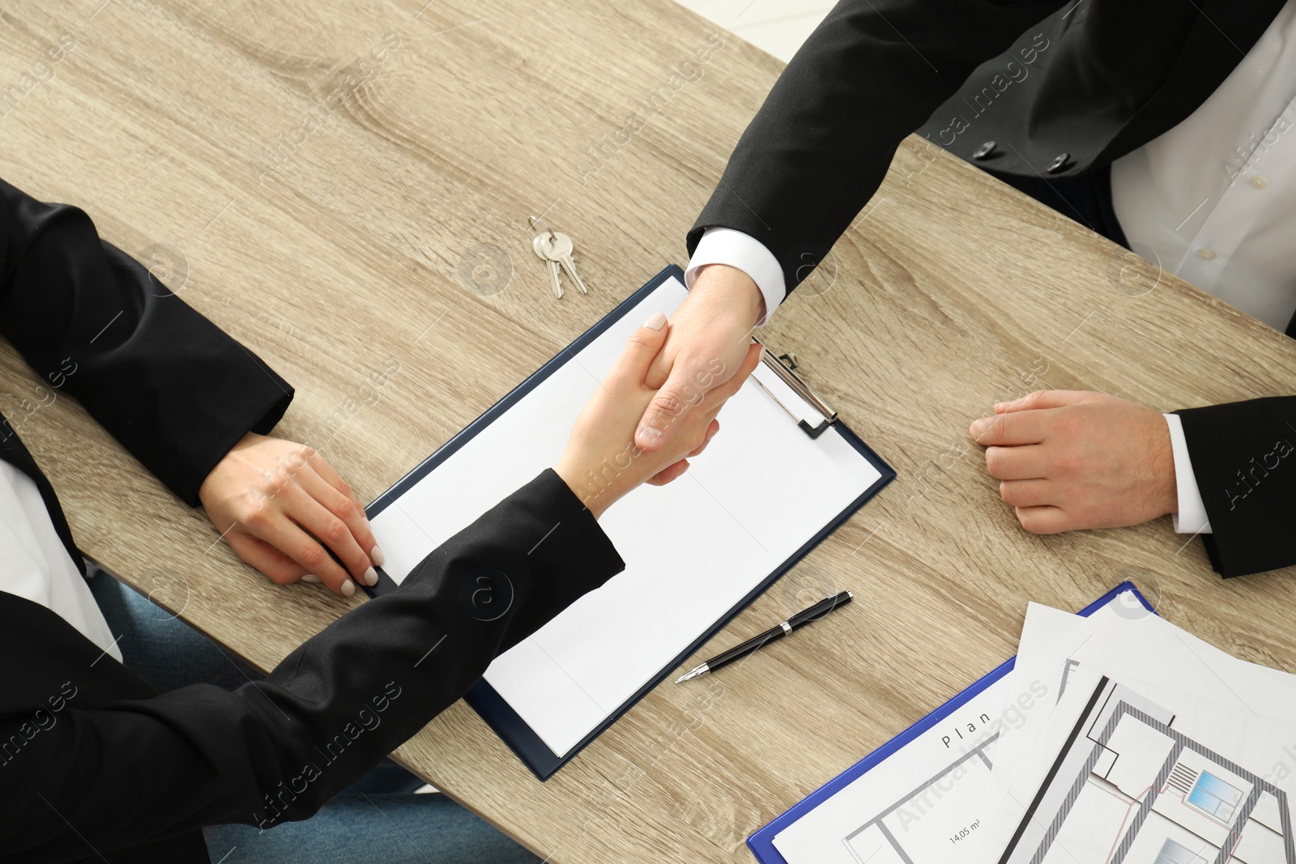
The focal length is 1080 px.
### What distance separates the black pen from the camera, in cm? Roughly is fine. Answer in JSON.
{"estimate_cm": 74}

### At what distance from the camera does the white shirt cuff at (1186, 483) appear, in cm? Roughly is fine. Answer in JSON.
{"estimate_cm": 77}

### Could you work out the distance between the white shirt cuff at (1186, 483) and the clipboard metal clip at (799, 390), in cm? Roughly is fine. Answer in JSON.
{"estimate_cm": 28}

